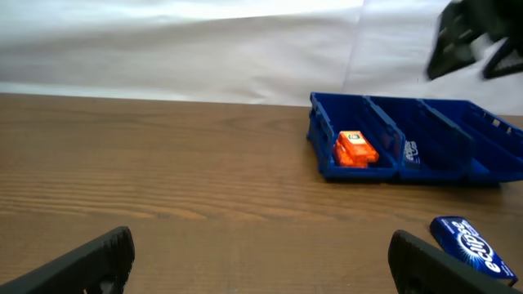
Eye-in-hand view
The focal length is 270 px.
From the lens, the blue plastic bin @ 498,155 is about 40 centimetres away.
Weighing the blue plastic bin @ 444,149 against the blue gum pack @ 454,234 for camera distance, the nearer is the blue gum pack.
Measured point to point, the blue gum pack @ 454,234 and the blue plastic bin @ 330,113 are 26 centimetres apart.
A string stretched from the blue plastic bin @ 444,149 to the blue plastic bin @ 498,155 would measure 9 centimetres.
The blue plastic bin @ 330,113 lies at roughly 47 centimetres from the camera.
